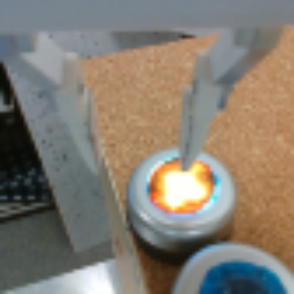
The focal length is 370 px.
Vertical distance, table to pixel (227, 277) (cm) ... 4.5
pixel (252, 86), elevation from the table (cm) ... 0.0
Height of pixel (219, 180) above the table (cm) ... 3.8
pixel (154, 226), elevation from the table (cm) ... 3.4
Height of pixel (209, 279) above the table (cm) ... 4.4
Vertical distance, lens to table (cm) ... 21.9
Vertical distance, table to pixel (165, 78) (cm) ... 0.0
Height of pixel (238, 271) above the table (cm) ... 4.4
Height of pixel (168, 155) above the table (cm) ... 4.0
